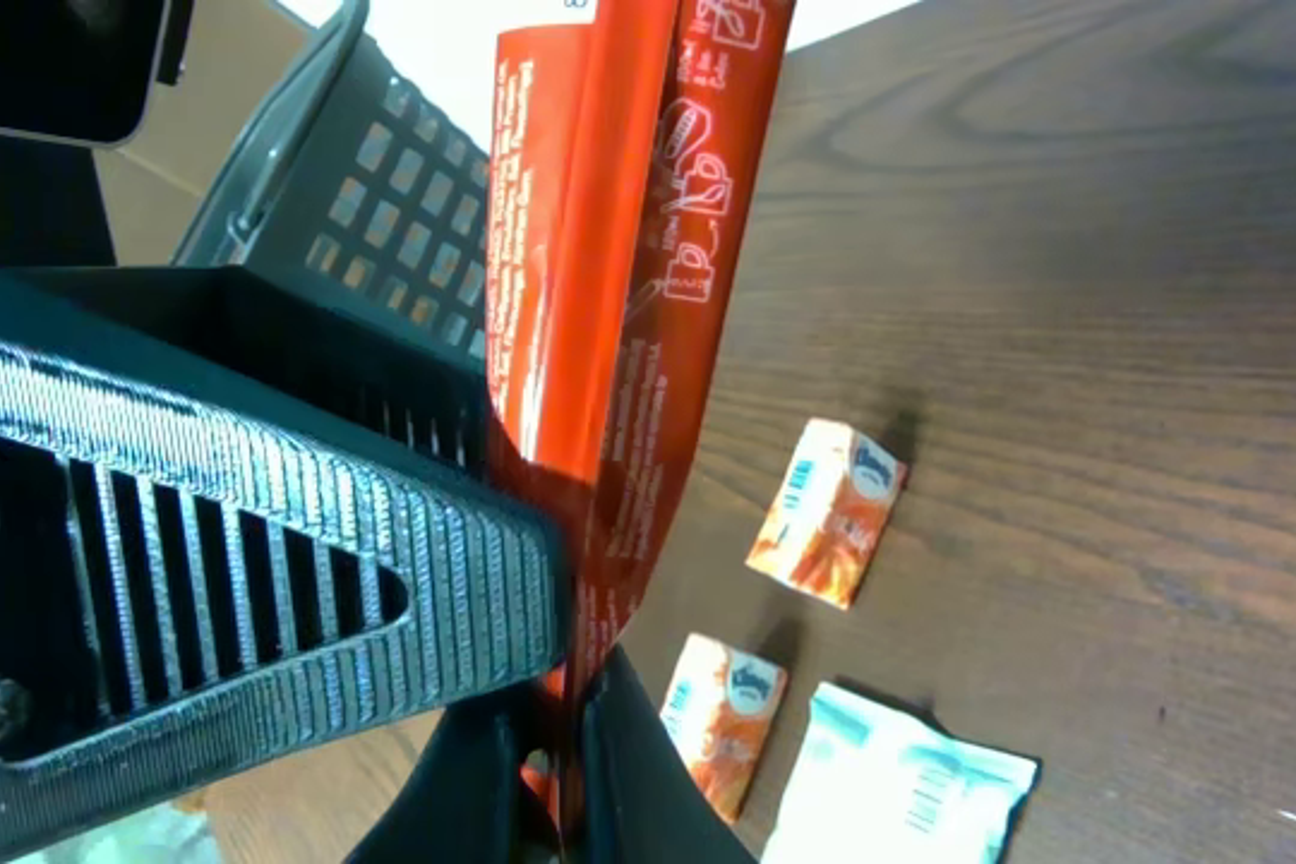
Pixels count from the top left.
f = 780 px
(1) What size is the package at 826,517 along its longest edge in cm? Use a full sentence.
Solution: The overall length of the package at 826,517 works out to 7cm.
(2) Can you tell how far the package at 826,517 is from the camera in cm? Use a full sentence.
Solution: From where the picture was taken, the package at 826,517 is about 34cm away.
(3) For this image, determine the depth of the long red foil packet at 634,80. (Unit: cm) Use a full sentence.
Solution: The z-distance from the camera to the long red foil packet at 634,80 is 7cm.
